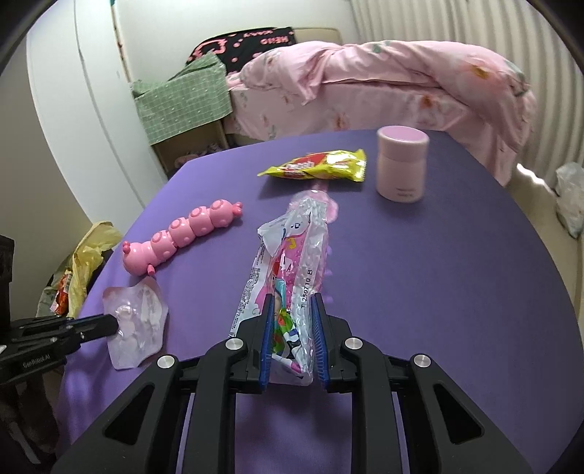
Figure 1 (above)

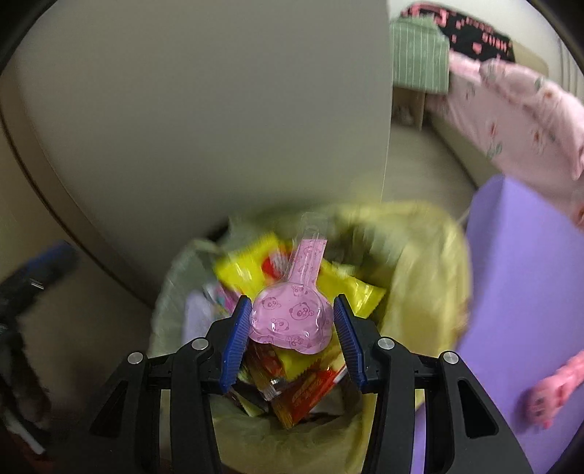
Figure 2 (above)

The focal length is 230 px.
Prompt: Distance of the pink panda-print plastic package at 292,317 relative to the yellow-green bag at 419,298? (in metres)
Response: 0.075 metres.

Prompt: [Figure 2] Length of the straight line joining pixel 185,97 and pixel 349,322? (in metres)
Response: 0.193 metres.

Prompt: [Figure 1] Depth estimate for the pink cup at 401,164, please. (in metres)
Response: 0.180 metres.

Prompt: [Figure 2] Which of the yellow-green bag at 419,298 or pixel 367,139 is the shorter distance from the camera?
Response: The yellow-green bag at 419,298.

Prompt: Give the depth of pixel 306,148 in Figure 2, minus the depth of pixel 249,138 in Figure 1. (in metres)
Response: -1.227 metres.

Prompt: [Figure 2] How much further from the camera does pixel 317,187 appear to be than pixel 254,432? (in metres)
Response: 0.087 metres.

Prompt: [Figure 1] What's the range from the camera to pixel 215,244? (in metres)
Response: 0.217 metres.

